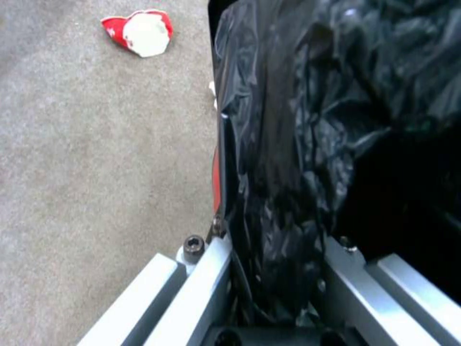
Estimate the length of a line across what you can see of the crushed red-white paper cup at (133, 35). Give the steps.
Real span ~ 14.3 cm
Opposite edges: (112, 40), (172, 27)
Span in the image = sqrt((172 - 112)**2 + (40 - 27)**2) = 61 px
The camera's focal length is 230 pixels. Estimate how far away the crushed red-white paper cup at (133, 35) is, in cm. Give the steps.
Depth = focal length * real span / span in the image = 230 * 14.3 / 61 = 53.9 cm
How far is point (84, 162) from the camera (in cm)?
43.1
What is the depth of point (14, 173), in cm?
39.0
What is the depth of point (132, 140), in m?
0.476
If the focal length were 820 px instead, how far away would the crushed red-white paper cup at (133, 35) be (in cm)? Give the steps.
Depth = focal length * real span / span in the image = 820 * 14.3 / 61 = 192.2 cm
